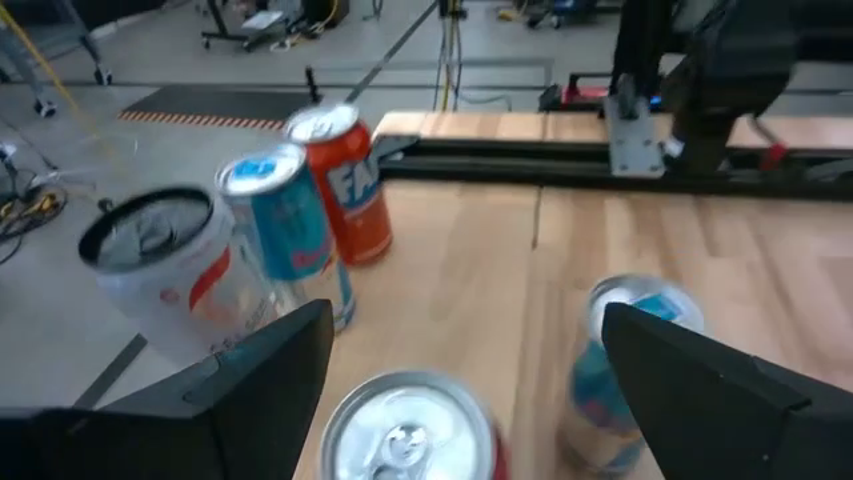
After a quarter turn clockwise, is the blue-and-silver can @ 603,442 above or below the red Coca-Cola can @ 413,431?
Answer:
below
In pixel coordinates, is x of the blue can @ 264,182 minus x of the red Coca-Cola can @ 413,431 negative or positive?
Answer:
negative
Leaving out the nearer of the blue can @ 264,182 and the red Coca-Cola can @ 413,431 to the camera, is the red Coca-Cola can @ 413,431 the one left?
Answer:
no
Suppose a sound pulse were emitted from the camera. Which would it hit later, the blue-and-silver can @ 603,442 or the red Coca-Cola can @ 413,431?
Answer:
the blue-and-silver can
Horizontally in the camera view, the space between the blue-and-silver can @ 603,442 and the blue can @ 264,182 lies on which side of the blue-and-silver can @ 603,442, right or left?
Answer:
left
